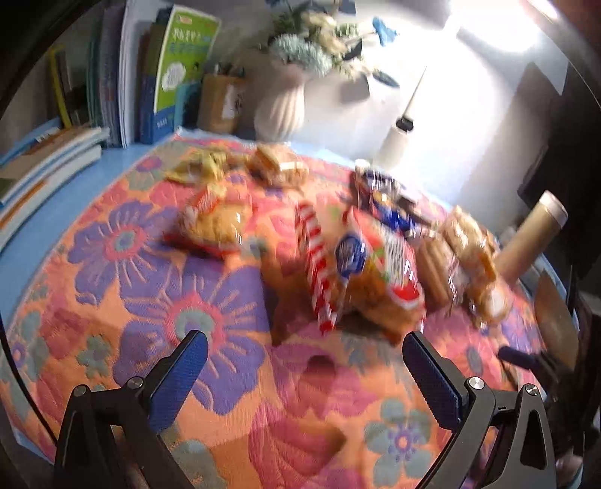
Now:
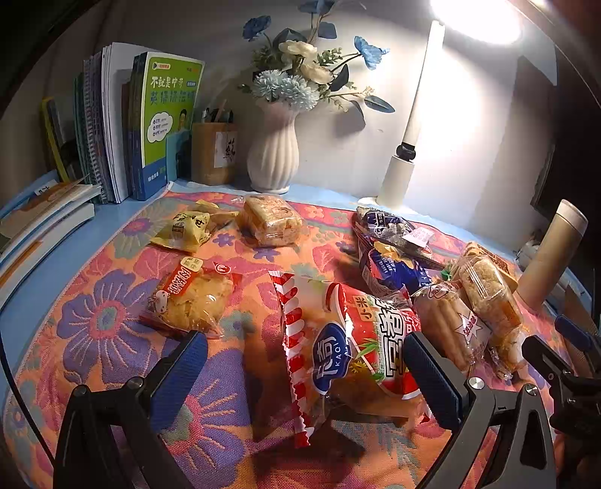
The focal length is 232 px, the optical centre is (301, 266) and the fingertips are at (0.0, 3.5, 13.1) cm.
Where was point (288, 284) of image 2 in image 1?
[307, 208]
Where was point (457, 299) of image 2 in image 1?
[443, 243]
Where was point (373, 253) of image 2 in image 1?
[373, 200]
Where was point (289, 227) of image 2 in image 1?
[297, 173]
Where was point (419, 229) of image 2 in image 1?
[411, 190]
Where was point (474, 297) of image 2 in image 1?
[458, 245]
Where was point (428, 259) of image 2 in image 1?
[417, 216]
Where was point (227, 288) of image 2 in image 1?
[248, 212]
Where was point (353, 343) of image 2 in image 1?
[368, 247]
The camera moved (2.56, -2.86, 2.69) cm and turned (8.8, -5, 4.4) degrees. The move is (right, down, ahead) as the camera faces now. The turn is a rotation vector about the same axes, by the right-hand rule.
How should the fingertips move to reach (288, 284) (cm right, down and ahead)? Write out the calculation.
In image 1: (307, 208)
Lens distortion: small
Corrected for the turn = (307, 208) rotated by (-8.8, 5, -4.4) degrees = (324, 243)
Shift in y = 243 - 284 = -41 px
Pixels from centre = 243 - 266 = -23 px
Depth = (focal length * move down - pixels from centre * move ahead) / shift = (232 * (-2.86) - (-23) * 2.69) / (-41) = (-663.52 - (-61.87)) / (-41) = -601.65 / (-41) = 14.7 cm
Right of the camera = (x - centre x) * depth / focal length = (288 - 301) * 14.7 / 232 = -0.8 cm
Down from the camera = (y - centre y) * depth / focal length = (284 - 266) * 14.7 / 232 = 1.1 cm
Offset = (right, down, depth) - fingertips = (-0.8, 1.1, 14.7) - (0.0, 3.5, 13.1) = (-0.8, -2.4, 1.6) cm
Between the fingers? no
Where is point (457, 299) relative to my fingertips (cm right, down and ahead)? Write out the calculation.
In image 1: (443, 243)
Lens distortion: too large to triangulate
Depth ~ 14.3 cm
Right of the camera ~ 11.5 cm
Down from the camera ~ 2.4 cm
Offset = (right, down, depth) - fingertips = (11.5, 2.4, 14.3) - (0.0, 3.5, 13.1) = (11.5, -1.1, 1.2) cm
Between the fingers? no
